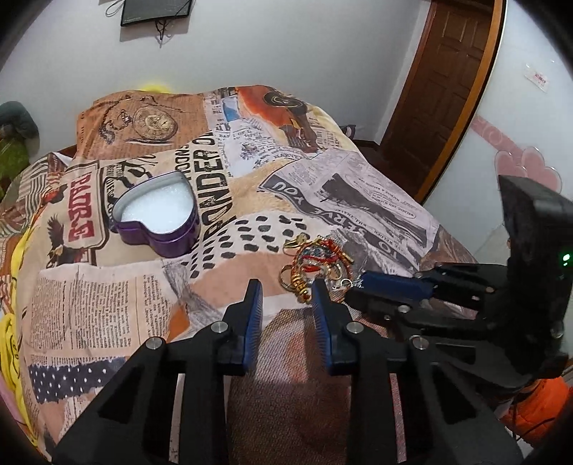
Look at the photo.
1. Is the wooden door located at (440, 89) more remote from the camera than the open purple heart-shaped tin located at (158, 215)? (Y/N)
Y
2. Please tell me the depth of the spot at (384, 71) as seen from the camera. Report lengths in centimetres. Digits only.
146.0
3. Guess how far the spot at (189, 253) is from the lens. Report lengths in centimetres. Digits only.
20.4
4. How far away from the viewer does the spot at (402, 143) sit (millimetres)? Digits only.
1780
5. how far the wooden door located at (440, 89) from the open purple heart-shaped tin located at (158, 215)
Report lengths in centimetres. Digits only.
212.1
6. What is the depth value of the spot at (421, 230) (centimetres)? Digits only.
28.3
